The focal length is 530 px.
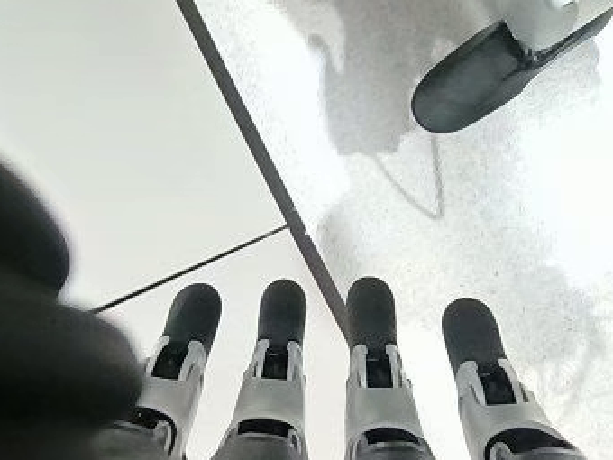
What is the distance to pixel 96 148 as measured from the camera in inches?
13.79

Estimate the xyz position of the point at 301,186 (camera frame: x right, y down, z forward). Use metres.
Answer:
(-0.005, -0.046, 0.605)

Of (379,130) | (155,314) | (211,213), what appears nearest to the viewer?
(155,314)

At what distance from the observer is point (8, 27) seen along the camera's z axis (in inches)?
13.18

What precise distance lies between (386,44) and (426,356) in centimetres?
32.5

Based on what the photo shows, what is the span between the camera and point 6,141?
0.29 metres

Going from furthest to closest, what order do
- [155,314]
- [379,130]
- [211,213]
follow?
[379,130]
[211,213]
[155,314]

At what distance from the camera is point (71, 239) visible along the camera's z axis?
0.972ft

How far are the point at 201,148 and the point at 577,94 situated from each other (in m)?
0.34

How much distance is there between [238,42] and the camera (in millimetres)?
602

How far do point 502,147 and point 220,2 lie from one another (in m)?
0.33

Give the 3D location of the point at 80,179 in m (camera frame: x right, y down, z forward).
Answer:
(-0.136, -0.030, 0.325)

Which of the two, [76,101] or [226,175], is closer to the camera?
[76,101]

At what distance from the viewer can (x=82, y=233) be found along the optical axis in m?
0.31

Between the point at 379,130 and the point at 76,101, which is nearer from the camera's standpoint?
the point at 76,101

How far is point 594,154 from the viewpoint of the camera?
520mm

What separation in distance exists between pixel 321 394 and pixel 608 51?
387mm

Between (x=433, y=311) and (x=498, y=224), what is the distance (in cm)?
11.1

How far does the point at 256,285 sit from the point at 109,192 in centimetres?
14.5

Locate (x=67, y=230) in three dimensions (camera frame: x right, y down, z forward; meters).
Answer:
(-0.133, 0.000, 0.298)

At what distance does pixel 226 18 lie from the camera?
60.3 cm

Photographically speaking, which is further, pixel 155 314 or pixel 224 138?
pixel 224 138

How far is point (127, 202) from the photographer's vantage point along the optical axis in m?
0.35
